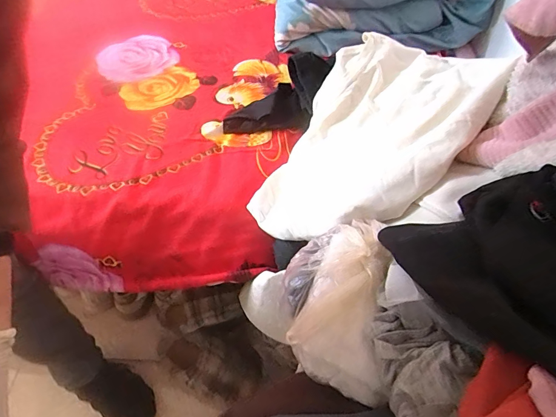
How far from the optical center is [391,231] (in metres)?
0.391

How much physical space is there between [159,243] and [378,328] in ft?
1.309

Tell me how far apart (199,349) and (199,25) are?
77.4cm

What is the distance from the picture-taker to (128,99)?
795 millimetres

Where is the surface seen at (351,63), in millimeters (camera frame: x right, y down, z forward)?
(121, -238, 646)

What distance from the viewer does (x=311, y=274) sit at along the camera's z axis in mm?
396

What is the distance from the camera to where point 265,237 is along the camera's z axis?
23.58 inches

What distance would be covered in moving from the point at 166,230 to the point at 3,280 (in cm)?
29.5

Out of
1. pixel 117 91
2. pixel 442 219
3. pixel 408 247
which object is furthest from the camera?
pixel 117 91

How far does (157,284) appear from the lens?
0.646 metres

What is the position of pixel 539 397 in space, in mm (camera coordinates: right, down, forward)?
(131, 95, 196)

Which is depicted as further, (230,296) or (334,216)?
(230,296)

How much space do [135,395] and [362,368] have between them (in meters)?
0.674

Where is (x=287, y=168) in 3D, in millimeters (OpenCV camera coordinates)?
(15, -65, 643)

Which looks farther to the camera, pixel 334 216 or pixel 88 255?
pixel 88 255

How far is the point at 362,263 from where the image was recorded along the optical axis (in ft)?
1.268

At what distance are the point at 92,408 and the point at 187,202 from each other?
529 millimetres

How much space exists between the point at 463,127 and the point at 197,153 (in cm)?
42.3

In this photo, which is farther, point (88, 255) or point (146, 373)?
point (146, 373)

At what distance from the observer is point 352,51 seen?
2.140 ft

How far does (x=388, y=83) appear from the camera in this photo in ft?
2.057

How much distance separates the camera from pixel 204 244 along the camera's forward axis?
0.623 m

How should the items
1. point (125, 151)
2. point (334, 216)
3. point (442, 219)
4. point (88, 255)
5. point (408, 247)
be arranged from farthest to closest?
point (125, 151) → point (88, 255) → point (334, 216) → point (442, 219) → point (408, 247)
